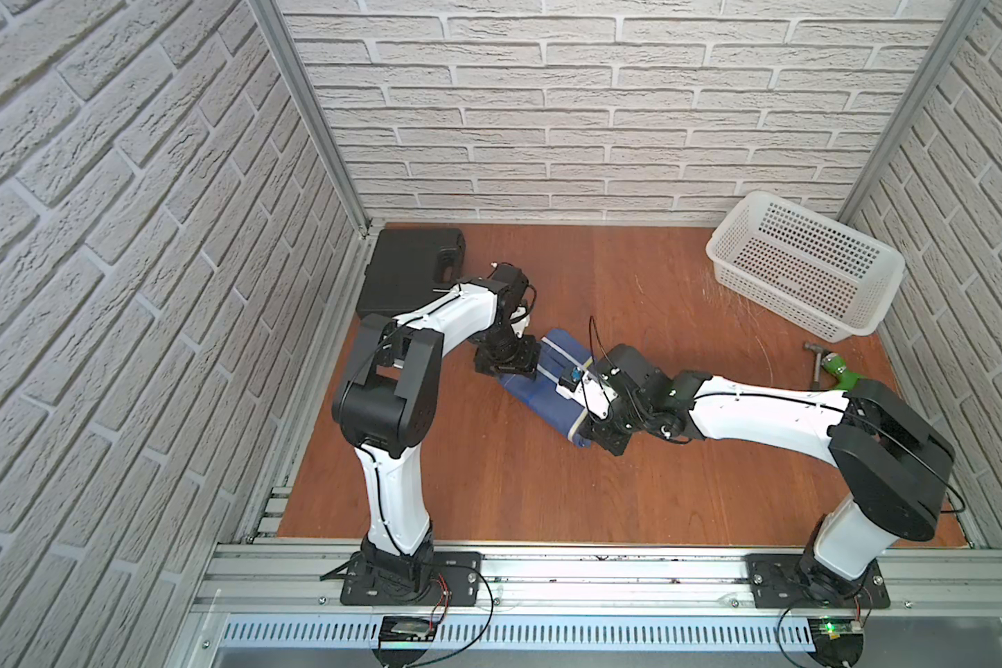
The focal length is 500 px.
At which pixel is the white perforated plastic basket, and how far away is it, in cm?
(828, 279), 112.0 cm
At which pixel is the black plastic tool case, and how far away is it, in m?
(406, 265), 1.071 m
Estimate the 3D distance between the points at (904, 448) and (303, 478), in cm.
88.1
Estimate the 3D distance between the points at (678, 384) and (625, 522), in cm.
30.2
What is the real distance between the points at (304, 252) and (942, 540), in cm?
124.9
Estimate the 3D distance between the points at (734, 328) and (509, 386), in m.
0.479
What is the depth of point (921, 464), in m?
0.438
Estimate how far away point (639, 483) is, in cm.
85.6
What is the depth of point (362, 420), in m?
0.524
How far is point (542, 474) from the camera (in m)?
0.858
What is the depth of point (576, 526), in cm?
80.7
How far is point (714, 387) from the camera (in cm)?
62.2
